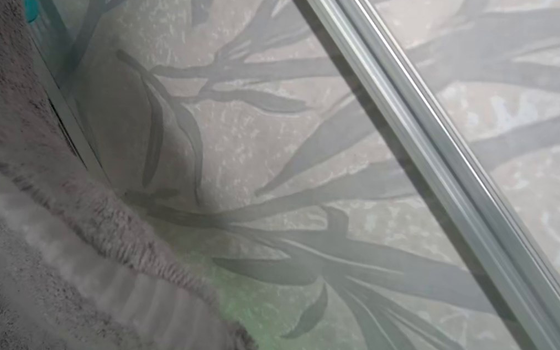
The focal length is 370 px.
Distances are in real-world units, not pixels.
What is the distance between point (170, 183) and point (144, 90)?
0.117 meters

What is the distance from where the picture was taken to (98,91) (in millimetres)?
491

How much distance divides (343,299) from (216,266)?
16.1cm

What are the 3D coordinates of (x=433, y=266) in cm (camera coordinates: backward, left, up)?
(-34.9, -12.6, -7.2)

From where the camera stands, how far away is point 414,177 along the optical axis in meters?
0.335

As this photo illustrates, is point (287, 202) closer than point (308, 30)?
No

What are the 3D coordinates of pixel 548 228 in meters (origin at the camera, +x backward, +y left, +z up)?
(-0.304, -0.184, -0.034)

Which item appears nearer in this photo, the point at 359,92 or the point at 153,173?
the point at 359,92

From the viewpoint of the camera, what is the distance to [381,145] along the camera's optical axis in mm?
339

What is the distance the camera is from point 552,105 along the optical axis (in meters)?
0.280

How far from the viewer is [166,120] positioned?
449mm

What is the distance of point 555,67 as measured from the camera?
0.274m

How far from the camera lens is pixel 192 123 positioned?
43.0cm

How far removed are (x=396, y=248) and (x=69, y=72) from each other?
0.484m

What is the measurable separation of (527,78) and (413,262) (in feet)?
0.526

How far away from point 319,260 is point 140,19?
1.084 ft

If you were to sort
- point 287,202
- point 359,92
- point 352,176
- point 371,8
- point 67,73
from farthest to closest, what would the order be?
point 67,73 → point 287,202 → point 352,176 → point 359,92 → point 371,8

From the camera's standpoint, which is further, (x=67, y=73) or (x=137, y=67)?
(x=67, y=73)

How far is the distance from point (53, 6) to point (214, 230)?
0.384 metres

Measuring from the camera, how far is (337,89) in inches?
13.47

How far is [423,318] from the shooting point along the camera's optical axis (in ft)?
1.204

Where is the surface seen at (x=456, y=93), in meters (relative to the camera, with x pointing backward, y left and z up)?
(-0.303, -0.127, 0.057)

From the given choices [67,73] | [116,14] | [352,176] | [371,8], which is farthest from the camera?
[67,73]
